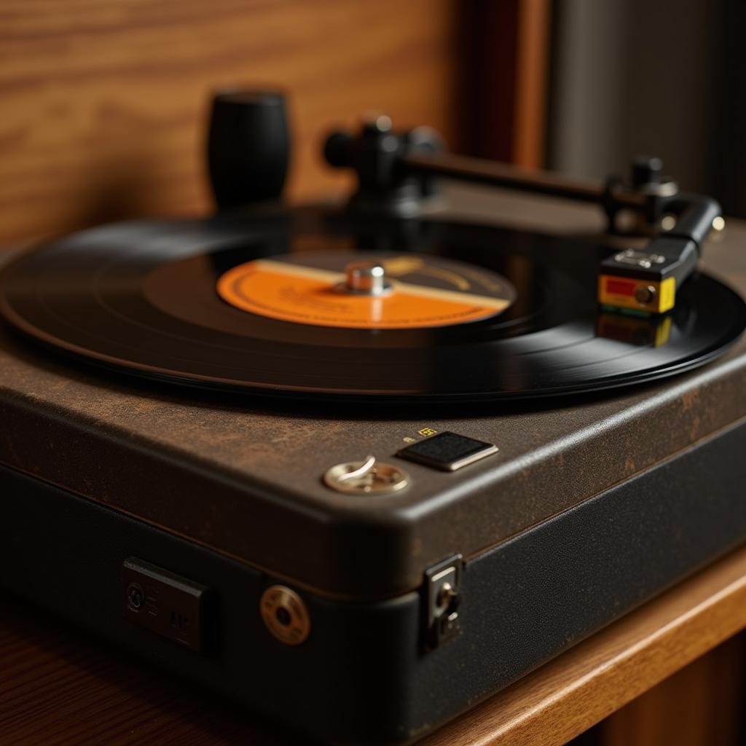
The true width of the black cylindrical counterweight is 4 centimeters.
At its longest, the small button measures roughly 3 centimeters.
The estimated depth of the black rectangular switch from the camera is 55 centimeters.
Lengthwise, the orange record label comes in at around 11 centimeters.
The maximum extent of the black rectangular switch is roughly 3 centimeters.
